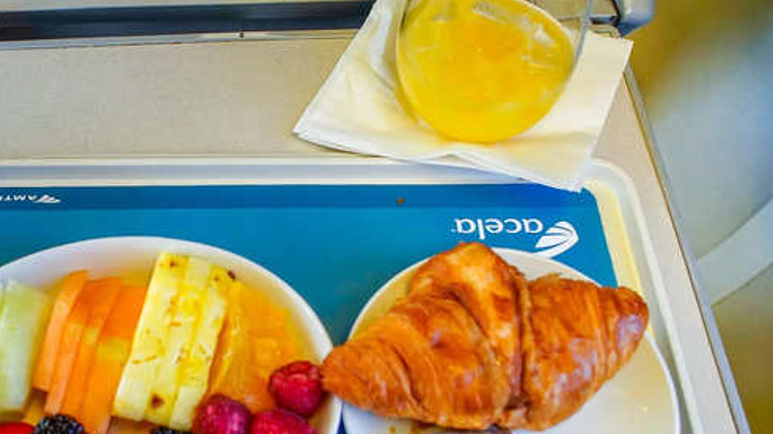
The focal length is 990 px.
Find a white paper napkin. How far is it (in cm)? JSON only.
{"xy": [404, 137], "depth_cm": 48.2}
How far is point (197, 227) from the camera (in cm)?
46.8
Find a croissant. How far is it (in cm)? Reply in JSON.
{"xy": [489, 346], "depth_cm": 39.1}
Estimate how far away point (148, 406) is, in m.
0.395
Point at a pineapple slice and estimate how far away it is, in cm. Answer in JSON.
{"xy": [150, 337], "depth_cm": 39.9}
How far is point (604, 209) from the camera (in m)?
0.470
